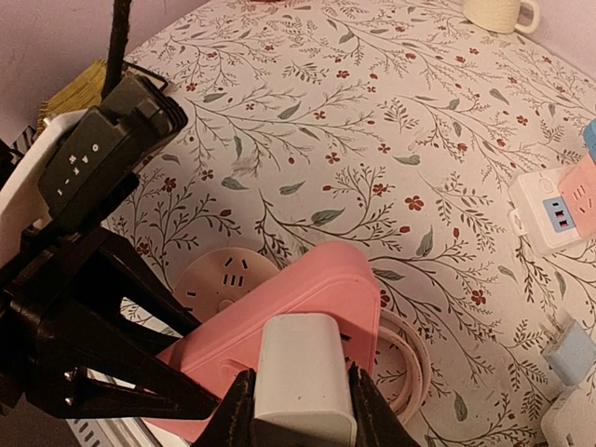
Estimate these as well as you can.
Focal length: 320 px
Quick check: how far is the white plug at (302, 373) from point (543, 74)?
Straight line: 20.6 inches.
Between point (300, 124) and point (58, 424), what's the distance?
Around 16.8 inches.
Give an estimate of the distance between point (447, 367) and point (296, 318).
I get 7.4 inches.
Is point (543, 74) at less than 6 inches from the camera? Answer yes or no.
no
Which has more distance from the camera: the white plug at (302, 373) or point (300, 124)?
It would be point (300, 124).
